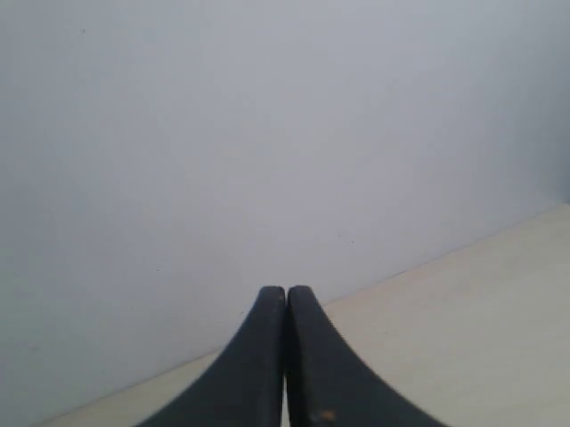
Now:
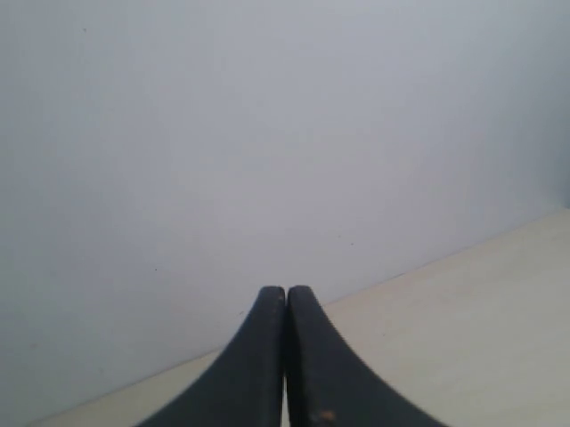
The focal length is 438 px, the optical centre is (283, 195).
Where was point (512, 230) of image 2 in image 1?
[512, 227]
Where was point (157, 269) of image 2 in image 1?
[157, 269]
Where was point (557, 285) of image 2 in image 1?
[557, 281]
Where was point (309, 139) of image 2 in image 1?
[308, 138]
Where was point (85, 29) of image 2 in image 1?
[82, 31]
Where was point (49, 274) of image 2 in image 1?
[49, 276]
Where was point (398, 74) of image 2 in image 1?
[396, 72]
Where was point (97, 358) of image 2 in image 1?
[98, 359]
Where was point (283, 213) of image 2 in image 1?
[283, 213]
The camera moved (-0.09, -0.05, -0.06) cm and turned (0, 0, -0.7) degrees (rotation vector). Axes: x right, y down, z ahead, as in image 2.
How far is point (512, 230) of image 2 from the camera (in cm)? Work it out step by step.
In image 1: (512, 227)
Lens distortion: small
Without the rotation = (512, 227) rotated by (0, 0, 0.7) degrees = (512, 230)
Shift in x = 512 − 512 = 0 px, too small to triangulate
Depth ≈ 67.1 cm
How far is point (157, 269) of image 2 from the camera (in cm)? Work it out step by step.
In image 1: (157, 269)
Lens distortion: small
Without the rotation = (157, 269) rotated by (0, 0, 0.7) degrees = (156, 267)
Shift in y = 267 − 269 = -2 px, too small to triangulate
Depth ≈ 64.3 cm
